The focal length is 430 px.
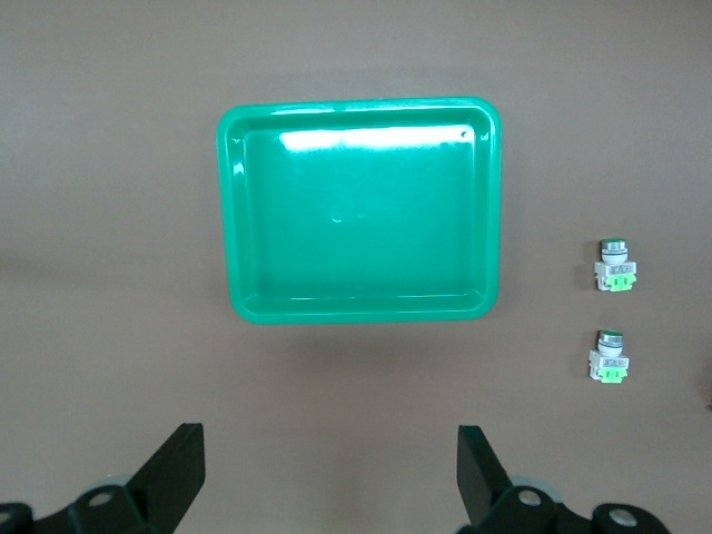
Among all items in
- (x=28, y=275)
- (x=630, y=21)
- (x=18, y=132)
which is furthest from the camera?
(x=28, y=275)

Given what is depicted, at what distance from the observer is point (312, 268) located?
557 millimetres

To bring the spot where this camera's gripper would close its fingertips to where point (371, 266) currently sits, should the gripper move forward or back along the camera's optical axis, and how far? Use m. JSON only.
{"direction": "forward", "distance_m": 0.390}

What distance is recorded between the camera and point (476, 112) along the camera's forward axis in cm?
49.2

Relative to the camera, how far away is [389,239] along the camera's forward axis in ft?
1.793

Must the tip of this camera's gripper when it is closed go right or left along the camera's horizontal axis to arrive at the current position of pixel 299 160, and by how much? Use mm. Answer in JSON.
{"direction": "left", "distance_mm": 63}

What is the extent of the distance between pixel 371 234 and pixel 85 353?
42.7 centimetres

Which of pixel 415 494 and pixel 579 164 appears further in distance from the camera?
pixel 415 494

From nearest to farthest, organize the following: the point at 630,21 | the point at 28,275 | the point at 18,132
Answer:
the point at 630,21 < the point at 18,132 < the point at 28,275

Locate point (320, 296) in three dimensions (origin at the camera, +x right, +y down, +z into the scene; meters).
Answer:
(-0.050, 0.032, 0.565)

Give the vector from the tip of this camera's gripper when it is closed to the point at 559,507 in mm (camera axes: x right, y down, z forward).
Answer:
(58, -6, -62)

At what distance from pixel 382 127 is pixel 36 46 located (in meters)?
0.426

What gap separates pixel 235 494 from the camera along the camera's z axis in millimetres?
626

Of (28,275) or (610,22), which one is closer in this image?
(610,22)

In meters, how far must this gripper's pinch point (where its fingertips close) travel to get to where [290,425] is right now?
0.471

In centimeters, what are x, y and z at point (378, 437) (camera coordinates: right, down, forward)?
(2.7, 23.2, 60.1)

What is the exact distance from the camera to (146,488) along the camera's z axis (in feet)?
0.372

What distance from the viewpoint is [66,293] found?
574 millimetres

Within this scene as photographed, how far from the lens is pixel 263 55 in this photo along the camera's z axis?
509 mm

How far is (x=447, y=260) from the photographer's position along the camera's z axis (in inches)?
21.65

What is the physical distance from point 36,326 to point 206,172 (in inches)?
12.72

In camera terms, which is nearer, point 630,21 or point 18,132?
point 630,21

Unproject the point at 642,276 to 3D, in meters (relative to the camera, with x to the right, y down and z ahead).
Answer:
(0.362, 0.006, 0.547)

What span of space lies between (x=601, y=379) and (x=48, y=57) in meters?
0.793

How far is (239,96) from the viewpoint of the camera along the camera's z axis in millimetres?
519

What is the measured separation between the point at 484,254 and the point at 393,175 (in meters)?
0.147

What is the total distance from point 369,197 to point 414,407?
0.954ft
